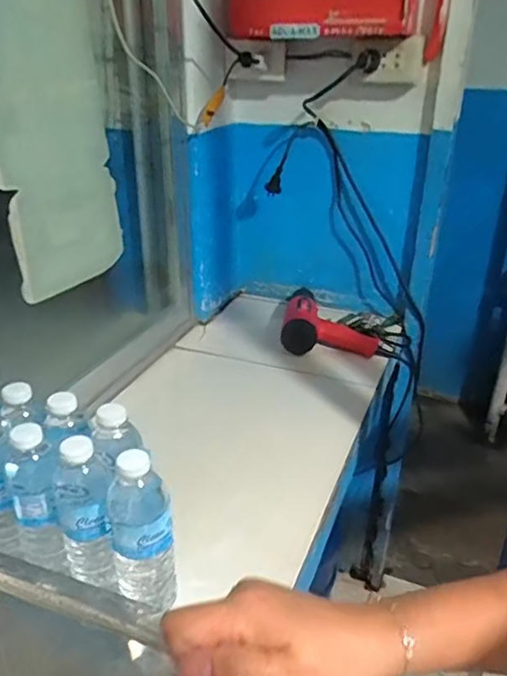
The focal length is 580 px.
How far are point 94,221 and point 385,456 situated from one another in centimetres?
88.8

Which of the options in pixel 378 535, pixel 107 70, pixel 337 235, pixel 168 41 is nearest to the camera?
pixel 168 41

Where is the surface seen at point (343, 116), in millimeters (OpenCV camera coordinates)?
(179, -437, 1170)

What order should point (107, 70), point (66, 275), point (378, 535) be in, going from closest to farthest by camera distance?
1. point (66, 275)
2. point (107, 70)
3. point (378, 535)

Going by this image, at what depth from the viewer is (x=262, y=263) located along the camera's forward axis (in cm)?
135.1

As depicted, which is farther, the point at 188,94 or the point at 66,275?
the point at 188,94

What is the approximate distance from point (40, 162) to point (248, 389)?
516mm

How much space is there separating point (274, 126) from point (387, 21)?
0.31 metres

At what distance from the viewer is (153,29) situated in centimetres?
102.1

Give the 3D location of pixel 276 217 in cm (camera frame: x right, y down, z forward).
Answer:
(5.2, -26.4, 129.4)

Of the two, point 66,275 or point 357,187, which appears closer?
point 66,275

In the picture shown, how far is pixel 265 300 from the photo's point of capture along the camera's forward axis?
1342 millimetres

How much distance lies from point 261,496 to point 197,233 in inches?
22.97

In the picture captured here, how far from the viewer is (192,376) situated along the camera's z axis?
1.11m

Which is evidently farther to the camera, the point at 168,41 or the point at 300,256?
the point at 300,256

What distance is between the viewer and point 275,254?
1332 mm

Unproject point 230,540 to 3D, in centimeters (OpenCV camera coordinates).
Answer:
(-3.1, 27.0, 75.6)

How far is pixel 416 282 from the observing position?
122.8cm

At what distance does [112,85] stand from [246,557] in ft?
2.97

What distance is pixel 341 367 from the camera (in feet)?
3.62

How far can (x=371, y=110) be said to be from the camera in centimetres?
113.7

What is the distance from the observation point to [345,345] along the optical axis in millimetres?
1161

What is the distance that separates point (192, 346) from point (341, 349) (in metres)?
0.31
